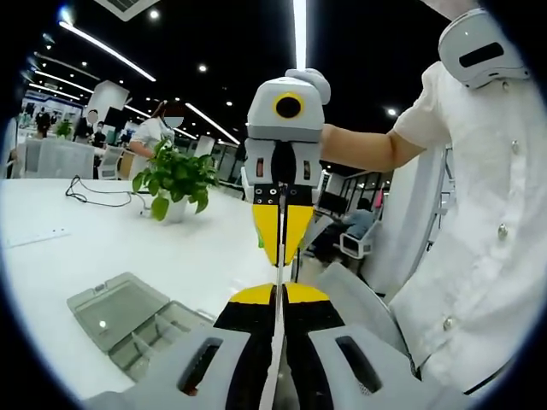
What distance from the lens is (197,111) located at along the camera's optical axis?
4299 mm

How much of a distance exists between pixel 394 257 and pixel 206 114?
554.6cm

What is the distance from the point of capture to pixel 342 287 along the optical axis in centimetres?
30.6

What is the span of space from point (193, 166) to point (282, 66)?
9.714 ft

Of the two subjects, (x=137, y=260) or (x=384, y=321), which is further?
(x=137, y=260)

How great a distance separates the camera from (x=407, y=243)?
157.7 cm

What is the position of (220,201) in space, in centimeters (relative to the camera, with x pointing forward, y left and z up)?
(144.1, 47.4, 2.5)

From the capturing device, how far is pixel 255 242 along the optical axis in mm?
779

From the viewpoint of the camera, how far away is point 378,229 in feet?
6.845

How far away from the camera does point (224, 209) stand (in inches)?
46.56

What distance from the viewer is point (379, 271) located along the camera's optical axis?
1883mm

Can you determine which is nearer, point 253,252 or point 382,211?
point 253,252

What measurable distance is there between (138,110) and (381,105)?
653.1 centimetres

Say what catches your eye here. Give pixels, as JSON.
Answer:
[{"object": "clear divider", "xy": [279, 274]}]

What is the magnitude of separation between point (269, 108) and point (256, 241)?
27.39 inches

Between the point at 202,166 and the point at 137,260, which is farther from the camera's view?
the point at 202,166

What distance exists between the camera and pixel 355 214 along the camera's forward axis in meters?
2.328

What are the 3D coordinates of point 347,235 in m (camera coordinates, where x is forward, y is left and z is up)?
(2.136, -0.887, -0.394)
